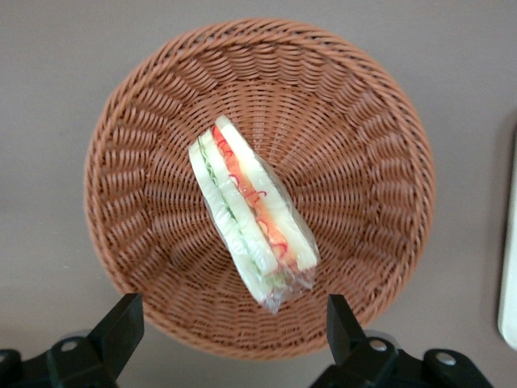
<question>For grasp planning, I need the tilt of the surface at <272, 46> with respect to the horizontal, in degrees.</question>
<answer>68°.</answer>
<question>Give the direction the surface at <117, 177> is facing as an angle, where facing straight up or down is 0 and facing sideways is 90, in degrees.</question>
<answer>64°.</answer>
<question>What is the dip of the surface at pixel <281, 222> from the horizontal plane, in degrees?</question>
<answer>42°.</answer>
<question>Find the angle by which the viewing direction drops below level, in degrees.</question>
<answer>78°.</answer>
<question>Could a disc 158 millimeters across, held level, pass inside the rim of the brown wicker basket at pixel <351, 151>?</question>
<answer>Yes.</answer>
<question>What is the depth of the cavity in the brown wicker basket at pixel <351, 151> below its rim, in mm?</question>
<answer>45 millimeters.</answer>
